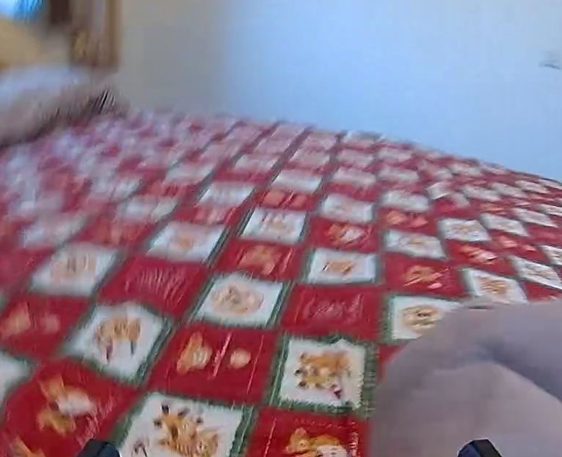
The distance from the camera to the spot at (276, 68) is 203 centimetres.
distance from the spot at (183, 89) to the spot at (387, 87) is roughly 96 centimetres
The range from the camera to the spot at (387, 87) is 199 centimetres.
From the viewpoint of this photo, the spot at (488, 219) is 76 centimetres away.
The range from the camera to the spot at (457, 135) is 201 centimetres.
The spot at (183, 89) appears at a camera distance of 210 centimetres.
The distance separating the spot at (488, 219) and the spot at (550, 4) is roughly 170 centimetres.
Looking at the spot at (550, 4) and the spot at (100, 93), what sits nearer the lens is the spot at (100, 93).
